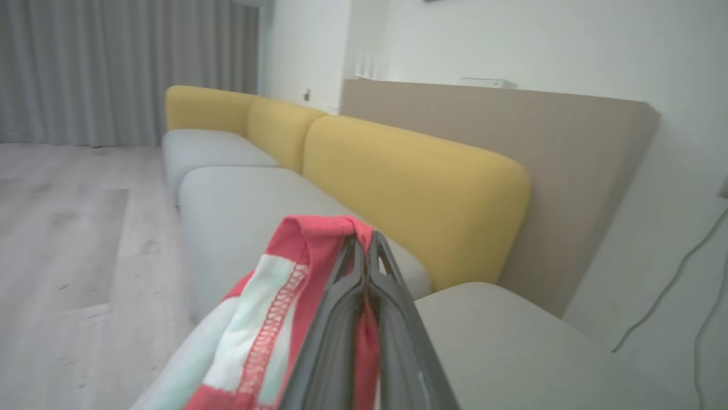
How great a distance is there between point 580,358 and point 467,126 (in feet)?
2.805

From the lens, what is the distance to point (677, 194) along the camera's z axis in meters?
0.787

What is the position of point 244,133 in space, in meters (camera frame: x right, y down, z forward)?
(-1.083, -0.762, 2.500)

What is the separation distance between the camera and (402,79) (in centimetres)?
170.0

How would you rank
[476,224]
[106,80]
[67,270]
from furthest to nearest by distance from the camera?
[106,80] → [67,270] → [476,224]

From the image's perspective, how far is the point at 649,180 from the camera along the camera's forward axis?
2.743 ft

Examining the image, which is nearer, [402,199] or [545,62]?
[402,199]

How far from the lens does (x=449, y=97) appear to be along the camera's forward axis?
1159 mm

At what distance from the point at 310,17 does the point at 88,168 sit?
6.689ft

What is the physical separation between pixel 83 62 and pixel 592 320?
401.0 centimetres

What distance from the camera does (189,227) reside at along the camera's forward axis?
3.166 feet

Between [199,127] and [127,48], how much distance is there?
1.189 m

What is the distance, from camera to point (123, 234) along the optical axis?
1311 millimetres

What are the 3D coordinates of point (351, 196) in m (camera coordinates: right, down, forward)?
(-0.059, -0.095, 1.229)

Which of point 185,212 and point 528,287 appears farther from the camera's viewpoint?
point 185,212

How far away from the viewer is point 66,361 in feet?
2.327

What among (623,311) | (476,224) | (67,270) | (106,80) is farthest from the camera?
(106,80)

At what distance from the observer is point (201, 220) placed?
0.915 metres

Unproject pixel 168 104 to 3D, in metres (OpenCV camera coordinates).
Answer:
(-1.599, -0.924, 2.215)

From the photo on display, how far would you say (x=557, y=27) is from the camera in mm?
1047

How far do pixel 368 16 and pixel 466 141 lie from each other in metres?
1.205

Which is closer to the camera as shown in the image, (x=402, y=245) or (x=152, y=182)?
(x=402, y=245)

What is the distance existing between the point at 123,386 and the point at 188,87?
2352mm
